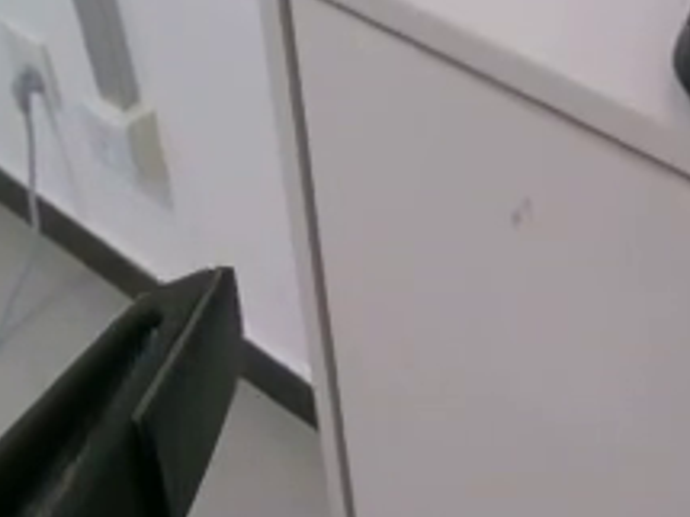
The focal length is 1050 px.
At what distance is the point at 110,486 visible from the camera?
0.333 ft

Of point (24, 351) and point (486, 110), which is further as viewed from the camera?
point (24, 351)

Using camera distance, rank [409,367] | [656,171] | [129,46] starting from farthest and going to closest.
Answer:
1. [129,46]
2. [409,367]
3. [656,171]

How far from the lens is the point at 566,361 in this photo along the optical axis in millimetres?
336

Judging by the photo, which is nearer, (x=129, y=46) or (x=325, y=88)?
(x=325, y=88)

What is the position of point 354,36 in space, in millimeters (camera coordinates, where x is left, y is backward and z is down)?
(-4, -328, -66)

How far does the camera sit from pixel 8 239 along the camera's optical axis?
1.490 metres

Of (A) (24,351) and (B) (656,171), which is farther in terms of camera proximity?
(A) (24,351)

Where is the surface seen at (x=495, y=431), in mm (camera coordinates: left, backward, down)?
(-57, -388, 65)

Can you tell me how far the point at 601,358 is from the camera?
321 mm

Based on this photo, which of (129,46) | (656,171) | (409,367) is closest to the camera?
(656,171)

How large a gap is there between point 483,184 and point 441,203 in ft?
0.076

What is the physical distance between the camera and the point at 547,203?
0.305 meters

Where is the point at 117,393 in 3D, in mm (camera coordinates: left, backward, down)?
(22, -110, 14)

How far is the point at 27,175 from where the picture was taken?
142.0cm

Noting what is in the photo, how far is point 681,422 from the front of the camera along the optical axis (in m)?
0.310

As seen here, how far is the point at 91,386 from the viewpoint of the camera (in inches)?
4.29

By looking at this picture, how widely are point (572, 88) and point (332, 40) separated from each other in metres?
0.089

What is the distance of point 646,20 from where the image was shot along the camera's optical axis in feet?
0.978

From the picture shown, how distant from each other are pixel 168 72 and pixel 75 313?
0.441 m

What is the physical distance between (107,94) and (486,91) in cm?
87.7

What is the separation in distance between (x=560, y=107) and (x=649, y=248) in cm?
4.6

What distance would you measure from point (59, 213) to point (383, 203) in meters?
1.113
